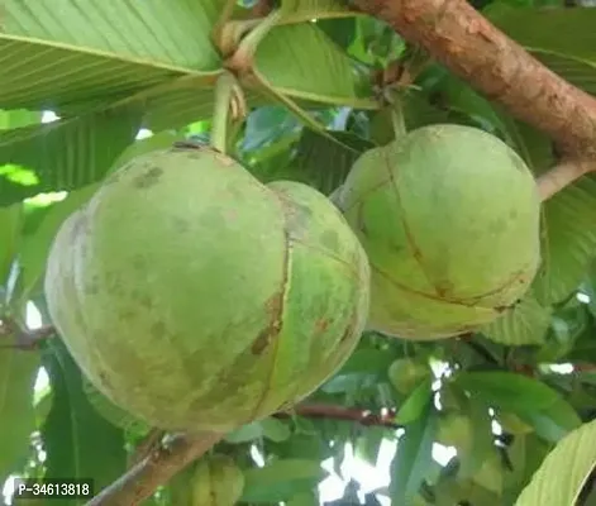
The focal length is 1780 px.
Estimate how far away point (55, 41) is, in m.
0.64
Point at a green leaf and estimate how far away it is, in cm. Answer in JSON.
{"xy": [77, 428], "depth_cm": 97.5}
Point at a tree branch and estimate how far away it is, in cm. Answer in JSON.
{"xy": [344, 414], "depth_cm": 116.4}
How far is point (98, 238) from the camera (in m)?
0.58
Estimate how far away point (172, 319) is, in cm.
56.6
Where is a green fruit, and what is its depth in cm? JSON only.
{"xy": [205, 290], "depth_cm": 56.6}
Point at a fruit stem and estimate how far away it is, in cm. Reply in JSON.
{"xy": [224, 108], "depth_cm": 64.0}
